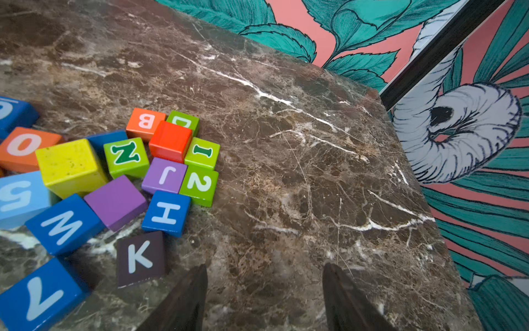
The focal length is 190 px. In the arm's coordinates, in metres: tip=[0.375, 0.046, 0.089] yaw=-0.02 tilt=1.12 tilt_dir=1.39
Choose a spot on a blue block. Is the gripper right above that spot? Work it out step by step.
Blue block: at (166, 215)
Spot straight below the gripper: (233, 291)
Gap right in the picture ≈ -0.063 m
Gap up in the picture ≈ 0.045 m
Picture right, in the arm's axes = (cos(yaw), sin(yaw)) = (cos(-0.02), sin(-0.02)) = (1.000, -0.020)
Picture up, in the arm's axes = (-sin(yaw), cos(yaw)) = (0.020, 1.000)
Move = gap right · picture right + gap up · picture up = -0.063 · (1.000, -0.020) + 0.045 · (0.020, 1.000) = (-0.062, 0.046) m
Goal = tip + move = (0.375, 0.046) + (-0.062, 0.046) = (0.313, 0.092) m
Distance to move = √((-0.062)² + 0.046²) = 0.077 m
Lined up (within 0.02 m)? 0.077 ≥ 0.02, so no
